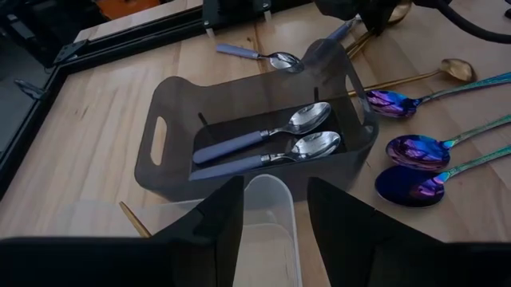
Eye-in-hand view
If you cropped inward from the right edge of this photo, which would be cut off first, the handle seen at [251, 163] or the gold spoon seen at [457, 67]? the gold spoon
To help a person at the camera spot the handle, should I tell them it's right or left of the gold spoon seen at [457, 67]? left
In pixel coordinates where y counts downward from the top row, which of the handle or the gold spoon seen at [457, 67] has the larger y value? the handle
